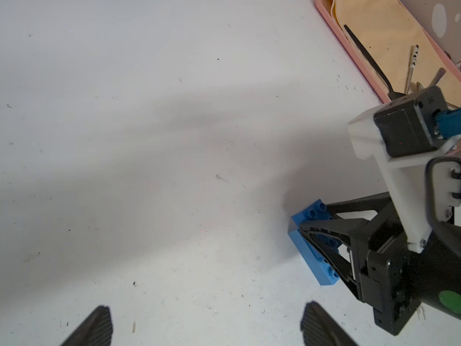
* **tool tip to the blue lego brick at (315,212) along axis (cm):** 15.7
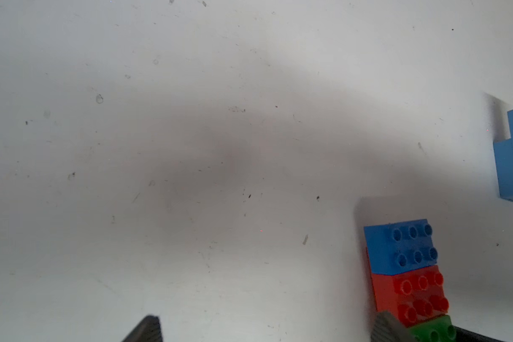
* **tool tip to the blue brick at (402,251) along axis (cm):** 9.6
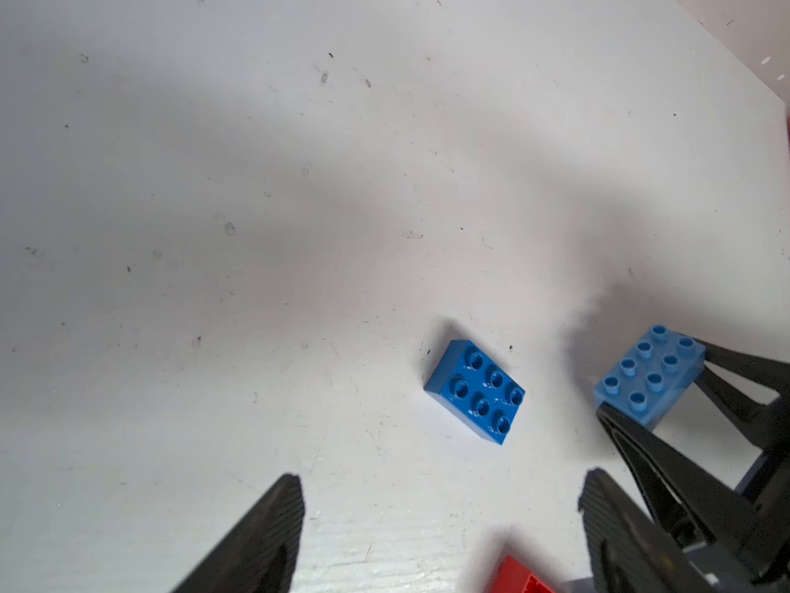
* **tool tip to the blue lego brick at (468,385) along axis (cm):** 8.5
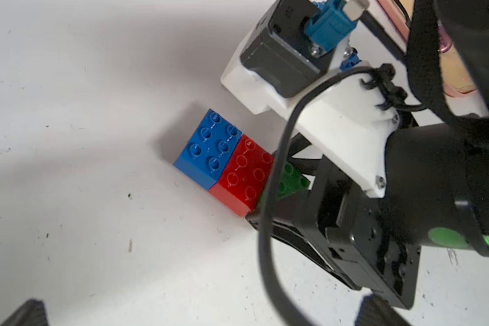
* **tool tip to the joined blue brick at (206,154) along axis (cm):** 16.1
